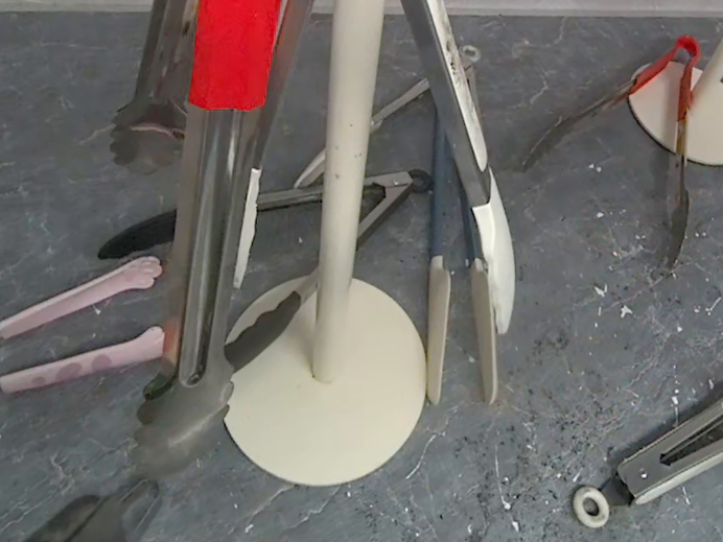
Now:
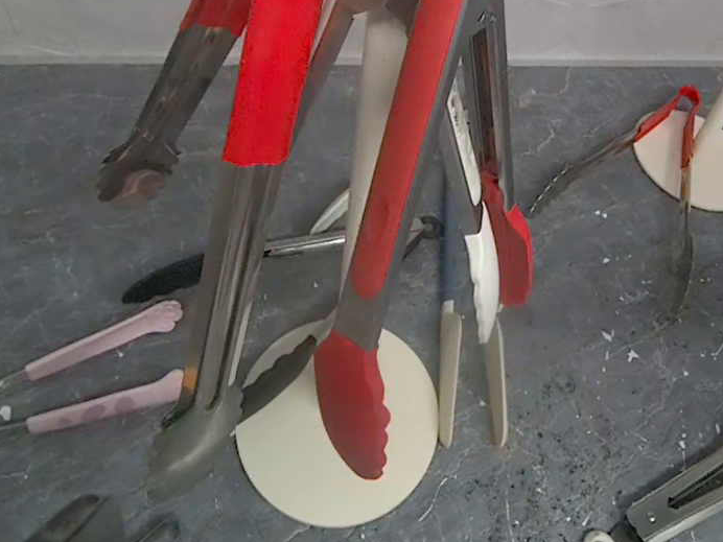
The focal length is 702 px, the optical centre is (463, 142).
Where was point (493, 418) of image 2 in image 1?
[483, 374]
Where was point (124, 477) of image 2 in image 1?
[102, 437]
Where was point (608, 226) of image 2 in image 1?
[602, 179]
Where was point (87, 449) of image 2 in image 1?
[63, 408]
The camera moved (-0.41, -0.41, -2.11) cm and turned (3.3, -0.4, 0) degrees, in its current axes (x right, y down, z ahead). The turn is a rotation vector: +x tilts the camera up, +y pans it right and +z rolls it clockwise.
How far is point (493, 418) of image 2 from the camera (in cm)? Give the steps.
Match in image 1: (483, 374)
Lens distortion: small, but non-square pixels can throw off triangulation
Estimated depth ≈ 50.9 cm
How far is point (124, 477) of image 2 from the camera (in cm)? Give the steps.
Match in image 1: (102, 437)
Lens distortion: small, but non-square pixels can throw off triangulation
Estimated depth ≈ 43.6 cm
